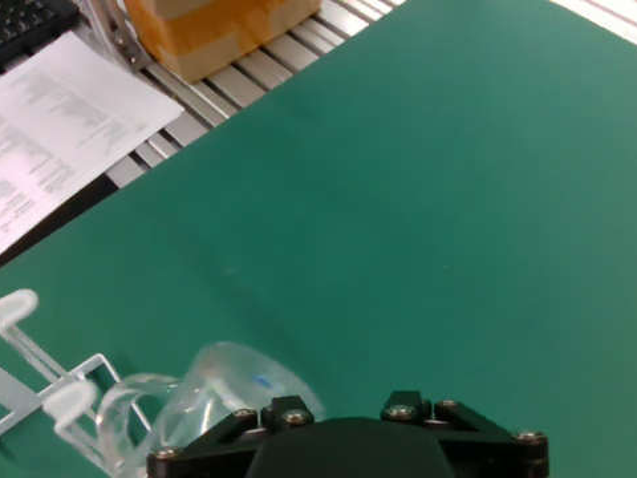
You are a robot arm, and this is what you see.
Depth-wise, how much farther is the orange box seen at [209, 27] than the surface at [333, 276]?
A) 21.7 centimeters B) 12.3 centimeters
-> B)
